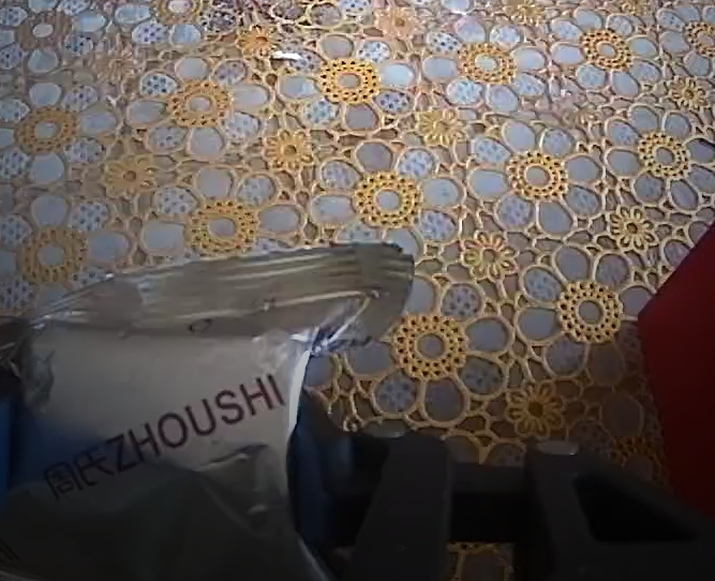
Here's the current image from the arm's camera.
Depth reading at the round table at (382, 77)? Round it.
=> 0.25 m
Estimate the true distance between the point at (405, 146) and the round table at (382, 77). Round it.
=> 0.03 m
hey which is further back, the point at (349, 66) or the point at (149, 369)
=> The point at (349, 66)
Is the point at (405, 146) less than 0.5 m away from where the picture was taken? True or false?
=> True
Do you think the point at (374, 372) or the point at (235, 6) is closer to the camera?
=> The point at (374, 372)
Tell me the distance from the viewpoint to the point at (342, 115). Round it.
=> 0.25 m
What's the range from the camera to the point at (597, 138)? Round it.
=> 0.25 m
